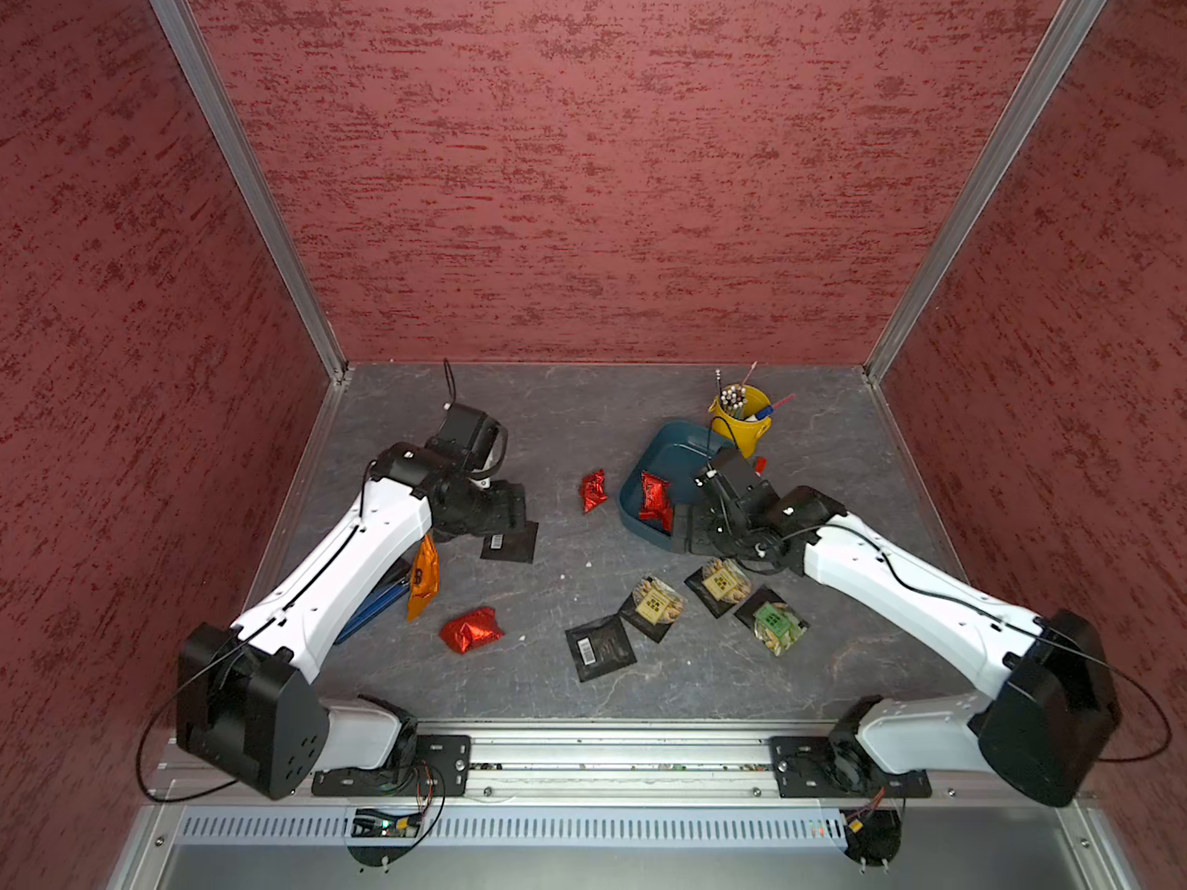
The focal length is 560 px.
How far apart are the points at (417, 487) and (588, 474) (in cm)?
54.4
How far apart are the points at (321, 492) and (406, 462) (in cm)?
56.6
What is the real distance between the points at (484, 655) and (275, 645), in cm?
47.6
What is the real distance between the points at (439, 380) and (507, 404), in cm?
16.6
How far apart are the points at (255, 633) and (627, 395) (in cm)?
87.1
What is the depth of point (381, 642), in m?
0.87
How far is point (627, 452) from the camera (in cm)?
109.6
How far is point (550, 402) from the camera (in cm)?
117.8
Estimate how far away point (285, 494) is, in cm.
108.2
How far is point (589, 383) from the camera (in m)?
1.22
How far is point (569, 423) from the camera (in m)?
1.15
